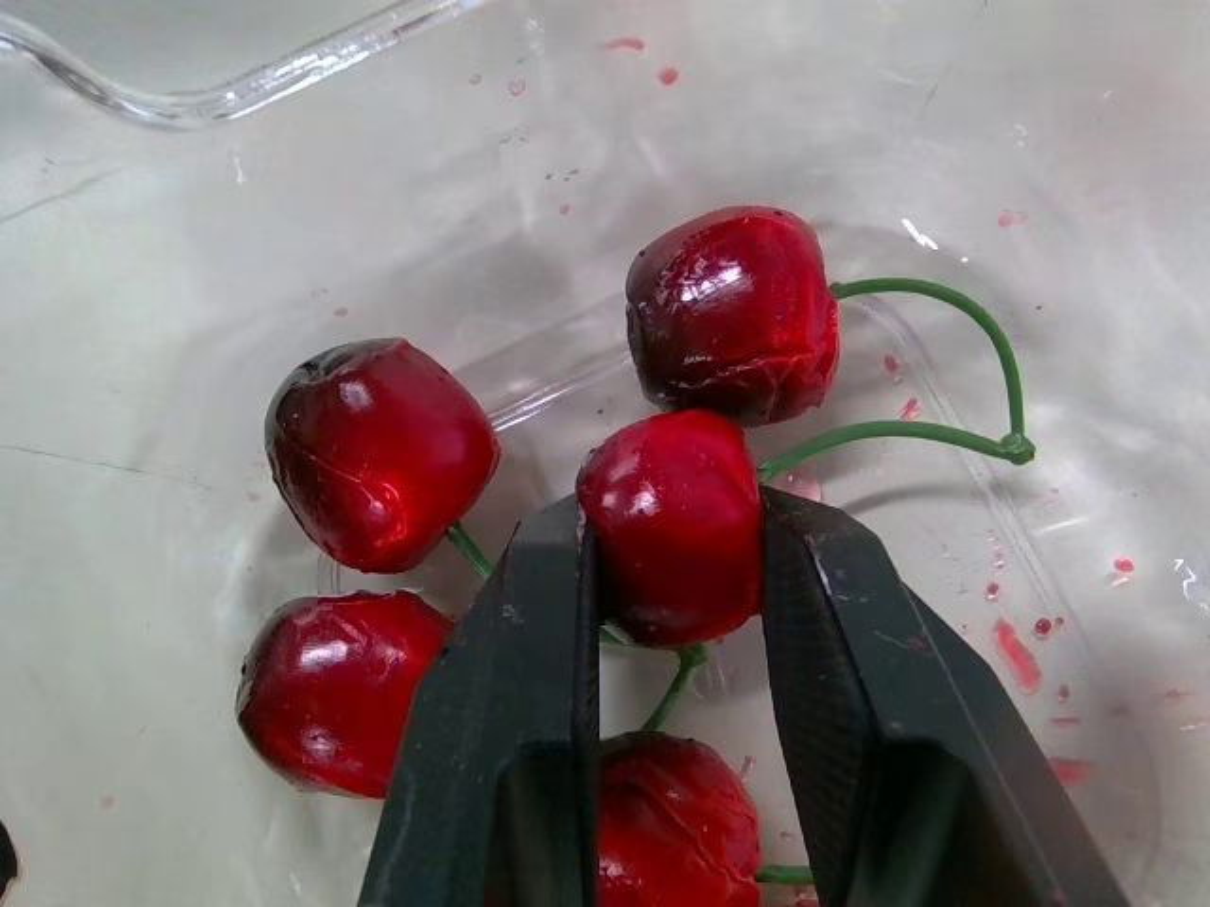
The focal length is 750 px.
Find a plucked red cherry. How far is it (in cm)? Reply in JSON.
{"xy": [728, 297], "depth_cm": 10.0}
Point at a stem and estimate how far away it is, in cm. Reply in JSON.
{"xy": [691, 666], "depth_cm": 11.2}
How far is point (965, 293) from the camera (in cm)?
12.4
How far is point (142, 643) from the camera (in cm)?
12.4
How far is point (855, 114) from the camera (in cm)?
13.2
